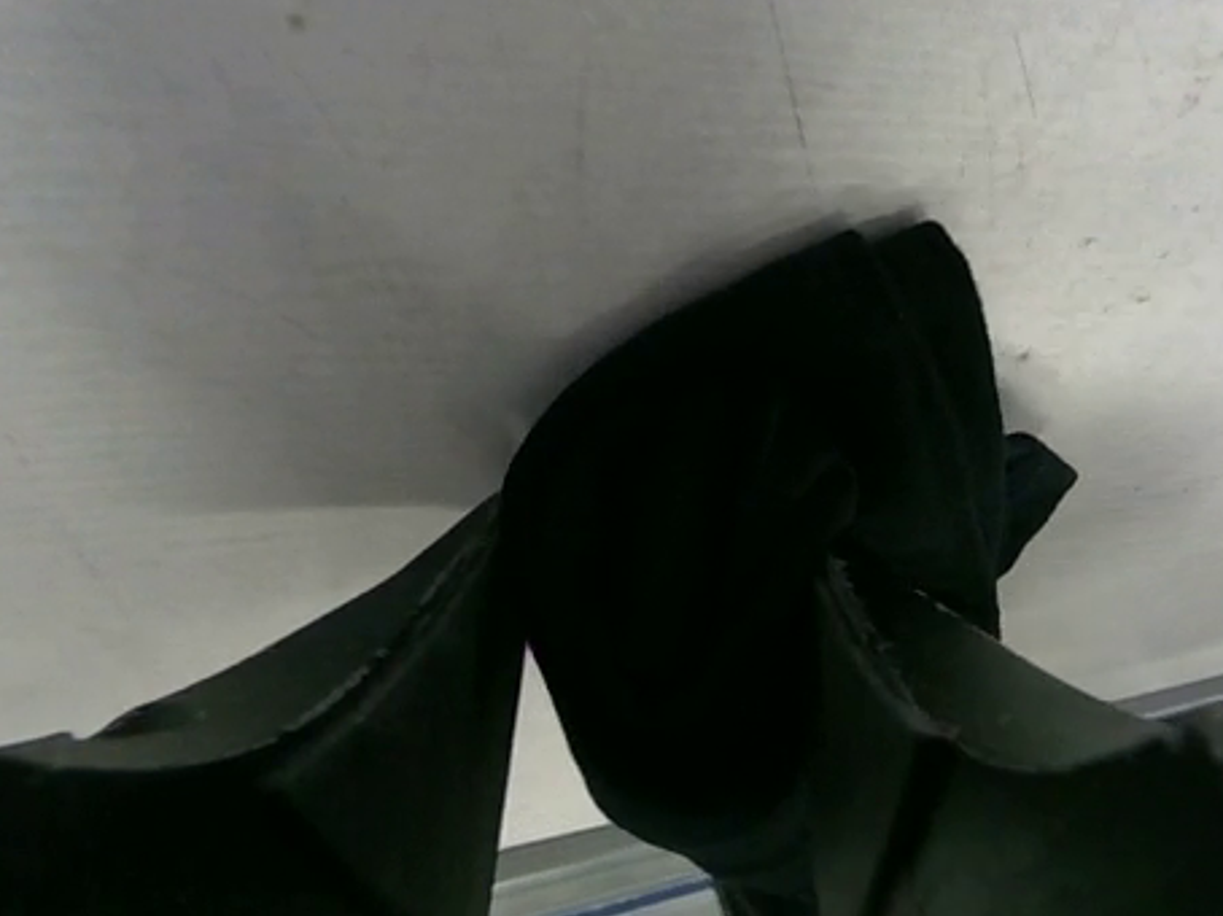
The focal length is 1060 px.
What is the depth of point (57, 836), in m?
0.046
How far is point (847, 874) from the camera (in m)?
0.093
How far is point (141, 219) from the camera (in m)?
0.098
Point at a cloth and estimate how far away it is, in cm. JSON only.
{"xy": [806, 416], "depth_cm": 13.4}
